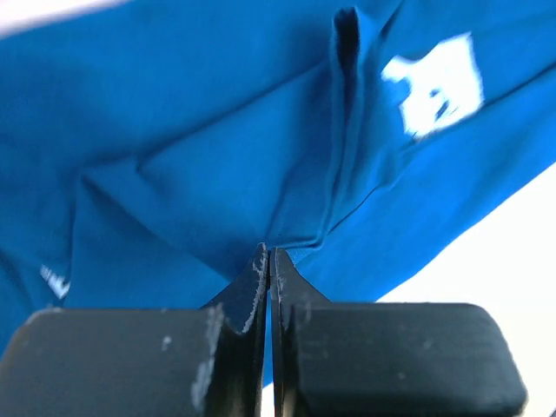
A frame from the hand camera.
1. Depth reading at the point at (182, 302)?
A. 0.533 m
B. 0.309 m
C. 0.179 m
C.
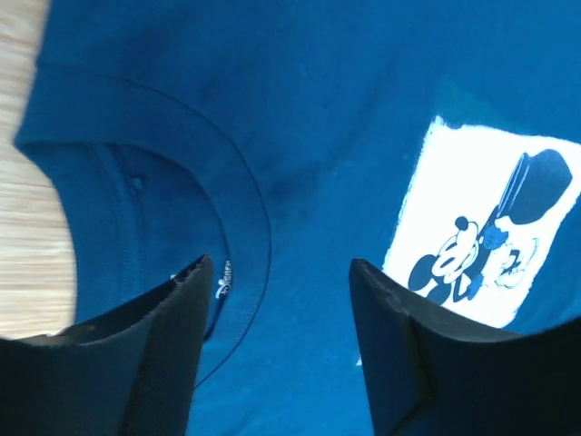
2. Depth reading at the point at (220, 77)?
A. 0.141 m
B. 0.259 m
A.
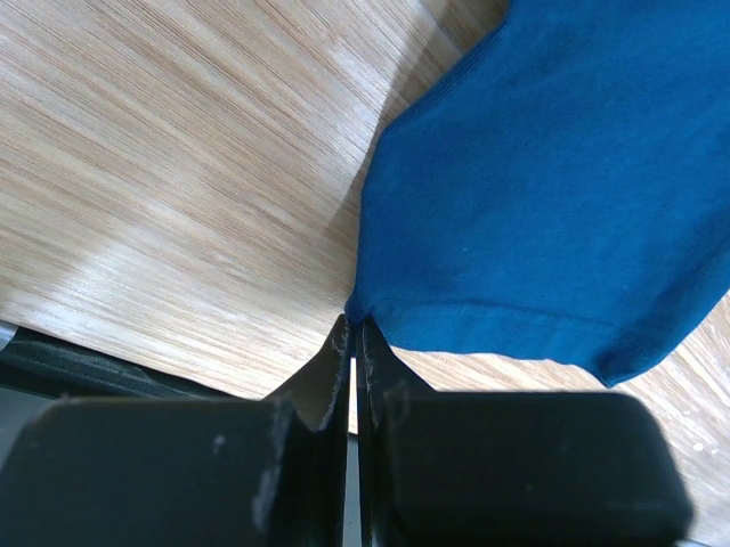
3. Depth reading at the point at (204, 131)?
A. 0.184 m
B. 0.110 m
C. 0.308 m
D. 0.515 m
B.
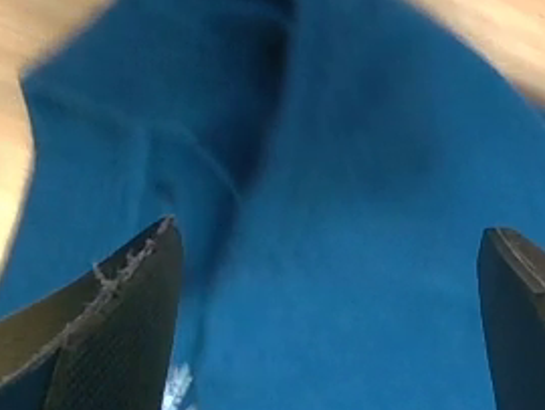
4. Depth reading at the point at (53, 77)?
A. 0.669 m
B. 0.332 m
C. 0.165 m
C.
